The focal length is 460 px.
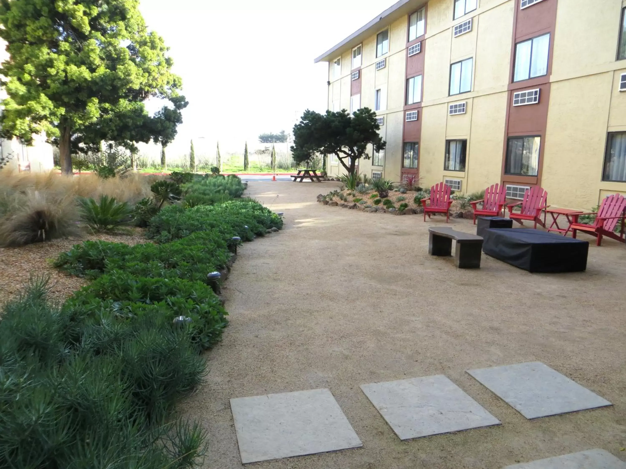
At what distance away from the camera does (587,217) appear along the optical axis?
34.4 ft

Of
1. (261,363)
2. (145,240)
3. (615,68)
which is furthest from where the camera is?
(615,68)

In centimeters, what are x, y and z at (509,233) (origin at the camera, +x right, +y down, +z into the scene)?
(293, -1, 691)

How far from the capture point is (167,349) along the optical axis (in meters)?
2.78

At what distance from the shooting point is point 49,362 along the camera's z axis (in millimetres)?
2461

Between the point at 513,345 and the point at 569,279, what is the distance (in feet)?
8.98

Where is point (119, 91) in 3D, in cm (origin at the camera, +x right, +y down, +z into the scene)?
(-657, -485, 1573)

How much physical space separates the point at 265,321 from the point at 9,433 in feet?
9.12

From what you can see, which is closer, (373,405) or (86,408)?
(86,408)

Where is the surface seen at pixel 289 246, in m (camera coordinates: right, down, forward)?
(-0.41, 0.20, 8.05)

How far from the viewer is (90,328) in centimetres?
304

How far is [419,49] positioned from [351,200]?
27.7 feet

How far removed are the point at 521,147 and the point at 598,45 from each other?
129 inches

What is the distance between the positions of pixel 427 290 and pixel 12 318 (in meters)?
4.12

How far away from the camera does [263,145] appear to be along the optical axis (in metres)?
41.6

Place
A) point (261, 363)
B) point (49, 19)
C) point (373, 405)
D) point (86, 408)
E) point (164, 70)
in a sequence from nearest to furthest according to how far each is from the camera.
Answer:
point (86, 408) → point (373, 405) → point (261, 363) → point (49, 19) → point (164, 70)

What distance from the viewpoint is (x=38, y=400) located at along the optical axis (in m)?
1.76

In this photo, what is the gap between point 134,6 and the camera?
652 inches

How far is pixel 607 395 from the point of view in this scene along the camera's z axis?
3.01m

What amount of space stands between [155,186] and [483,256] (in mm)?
6600

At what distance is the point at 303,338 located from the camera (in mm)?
3936

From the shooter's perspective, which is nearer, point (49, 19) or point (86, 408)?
point (86, 408)

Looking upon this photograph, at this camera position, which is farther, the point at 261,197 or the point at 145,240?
the point at 261,197
